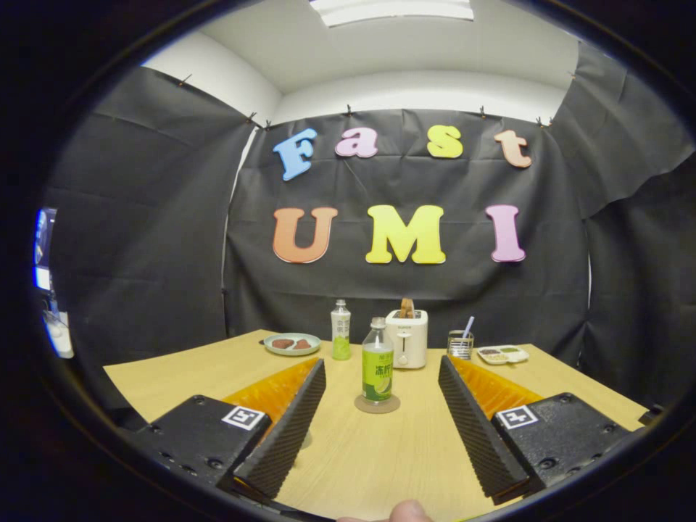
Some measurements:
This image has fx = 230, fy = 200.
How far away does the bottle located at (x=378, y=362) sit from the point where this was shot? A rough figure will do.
roughly 39cm

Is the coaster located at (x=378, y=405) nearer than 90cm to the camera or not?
yes

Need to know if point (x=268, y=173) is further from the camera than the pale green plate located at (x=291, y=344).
yes

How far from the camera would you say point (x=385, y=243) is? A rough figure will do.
roughly 99cm

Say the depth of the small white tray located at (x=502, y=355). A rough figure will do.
roughly 56cm

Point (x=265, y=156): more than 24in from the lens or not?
yes

